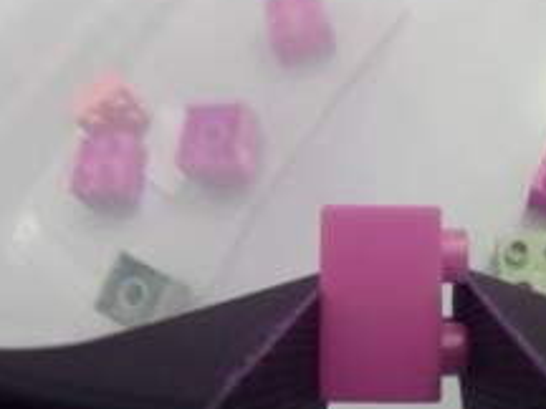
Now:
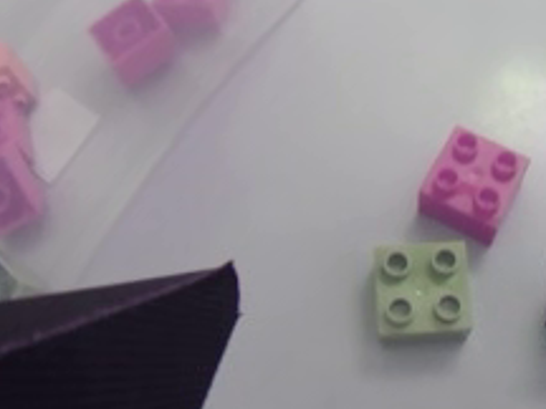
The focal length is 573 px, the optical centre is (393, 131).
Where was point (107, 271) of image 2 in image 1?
[240, 273]
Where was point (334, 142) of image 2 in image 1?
[446, 145]
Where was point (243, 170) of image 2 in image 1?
[365, 174]
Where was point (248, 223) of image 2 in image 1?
hidden
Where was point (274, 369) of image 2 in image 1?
hidden
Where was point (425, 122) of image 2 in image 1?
[523, 125]
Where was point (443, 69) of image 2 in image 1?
[536, 76]
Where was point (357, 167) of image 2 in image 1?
[469, 167]
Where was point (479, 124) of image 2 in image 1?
out of view
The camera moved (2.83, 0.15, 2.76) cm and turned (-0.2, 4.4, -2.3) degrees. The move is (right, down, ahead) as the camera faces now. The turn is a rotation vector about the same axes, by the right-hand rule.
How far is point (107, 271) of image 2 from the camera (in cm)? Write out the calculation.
In image 1: (240, 273)
Lens distortion: too large to triangulate
Depth by eye ≈ 20.8 cm
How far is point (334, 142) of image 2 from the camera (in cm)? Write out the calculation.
In image 1: (446, 145)
Lens distortion: small
Without the rotation = (446, 145) rotated by (0.2, -4.4, 2.3) degrees = (401, 144)
Shift in x = 401 - 334 = 67 px
Pixels from centre = 401 - 393 = 8 px
Depth = (focal length · move right - pixels from centre · move ahead) / shift = (573 · 2.83 - 8 · 2.76) / 67 = (1621.59 - 22.08) / 67 = 1599.51 / 67 = 23.9 cm
